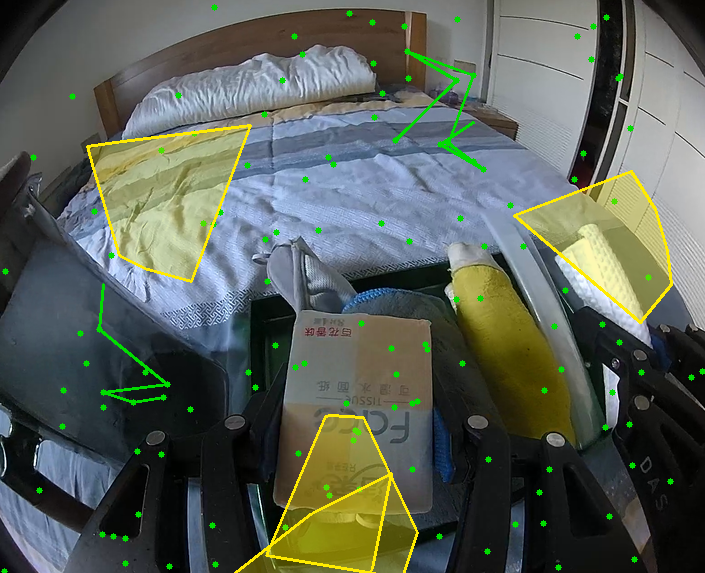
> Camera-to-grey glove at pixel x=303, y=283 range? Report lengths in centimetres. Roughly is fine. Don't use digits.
twenty centimetres
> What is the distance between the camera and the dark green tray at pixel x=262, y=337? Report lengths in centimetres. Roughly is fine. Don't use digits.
twenty-three centimetres
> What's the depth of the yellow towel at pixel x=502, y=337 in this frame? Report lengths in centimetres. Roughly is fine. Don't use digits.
eighteen centimetres
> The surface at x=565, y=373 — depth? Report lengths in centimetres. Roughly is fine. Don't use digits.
seventeen centimetres
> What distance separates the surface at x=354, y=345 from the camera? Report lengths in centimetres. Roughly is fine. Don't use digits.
nine centimetres
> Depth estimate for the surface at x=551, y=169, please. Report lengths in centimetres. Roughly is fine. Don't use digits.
forty-nine centimetres
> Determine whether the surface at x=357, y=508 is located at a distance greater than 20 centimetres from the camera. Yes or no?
no
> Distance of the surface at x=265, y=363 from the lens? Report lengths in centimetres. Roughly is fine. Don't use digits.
twenty-two centimetres
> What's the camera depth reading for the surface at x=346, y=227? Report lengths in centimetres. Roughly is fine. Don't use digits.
thirty-four centimetres
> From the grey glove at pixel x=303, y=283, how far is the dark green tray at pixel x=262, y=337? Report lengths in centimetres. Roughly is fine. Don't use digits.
seven centimetres
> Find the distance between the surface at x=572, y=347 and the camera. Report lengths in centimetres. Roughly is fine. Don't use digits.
nineteen centimetres
